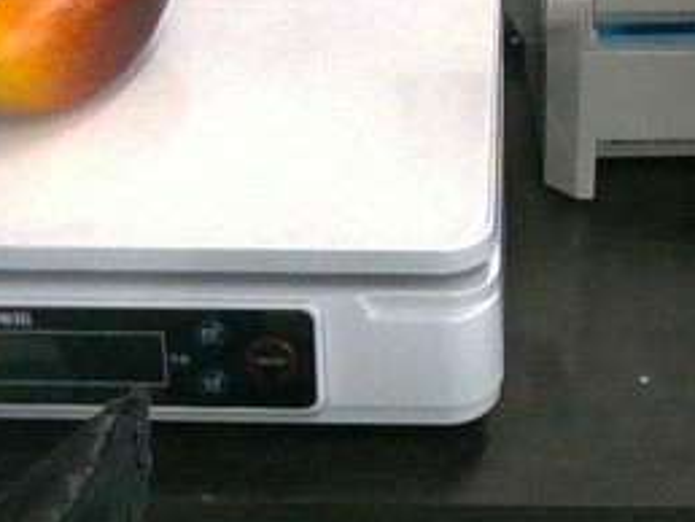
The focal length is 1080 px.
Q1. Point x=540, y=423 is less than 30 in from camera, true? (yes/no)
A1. yes

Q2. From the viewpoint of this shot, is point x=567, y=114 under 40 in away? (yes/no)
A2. yes

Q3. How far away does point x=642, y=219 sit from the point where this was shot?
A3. 20.6 in

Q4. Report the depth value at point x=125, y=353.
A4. 15.0 in

